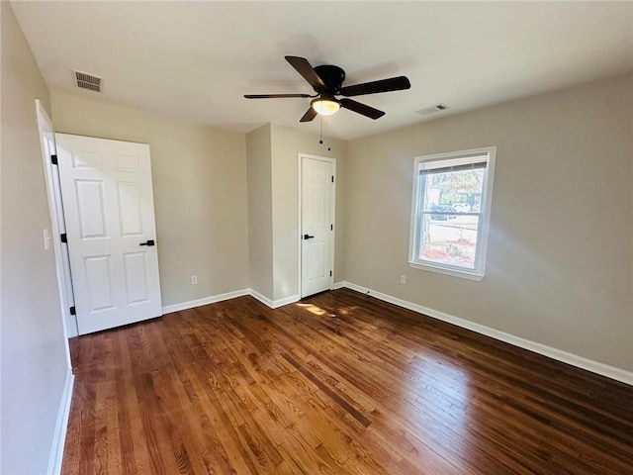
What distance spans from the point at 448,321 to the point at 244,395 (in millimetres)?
2513

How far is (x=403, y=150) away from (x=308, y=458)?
3432 millimetres

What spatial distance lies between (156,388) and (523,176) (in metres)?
3.80

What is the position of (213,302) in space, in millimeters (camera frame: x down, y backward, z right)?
(934, -3811, -1491)

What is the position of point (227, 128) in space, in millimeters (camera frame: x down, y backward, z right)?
(-1477, -3570, -1196)

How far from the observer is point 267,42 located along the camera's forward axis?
5.69 ft

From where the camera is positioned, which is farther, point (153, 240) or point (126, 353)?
point (153, 240)

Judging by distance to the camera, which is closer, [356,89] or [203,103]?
[356,89]

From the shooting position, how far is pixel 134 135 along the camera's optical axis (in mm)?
3012

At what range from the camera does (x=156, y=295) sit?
3.27 m

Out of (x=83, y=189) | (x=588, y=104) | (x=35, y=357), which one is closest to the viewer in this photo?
(x=35, y=357)

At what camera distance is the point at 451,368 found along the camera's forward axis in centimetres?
237

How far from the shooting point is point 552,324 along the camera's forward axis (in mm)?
2523

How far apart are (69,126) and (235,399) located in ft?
10.1

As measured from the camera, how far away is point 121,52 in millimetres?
1866

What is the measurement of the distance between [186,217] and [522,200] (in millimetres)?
3876

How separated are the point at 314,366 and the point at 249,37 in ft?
8.43

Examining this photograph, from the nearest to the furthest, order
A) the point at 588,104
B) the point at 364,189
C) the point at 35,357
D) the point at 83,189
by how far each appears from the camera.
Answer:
the point at 35,357 → the point at 588,104 → the point at 83,189 → the point at 364,189

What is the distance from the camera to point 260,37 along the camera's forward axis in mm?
1683

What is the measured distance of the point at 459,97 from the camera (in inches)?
102

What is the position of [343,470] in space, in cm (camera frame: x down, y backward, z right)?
(128, -146, 15)

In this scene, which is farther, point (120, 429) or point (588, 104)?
point (588, 104)

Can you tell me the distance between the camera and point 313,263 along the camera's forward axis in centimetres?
411
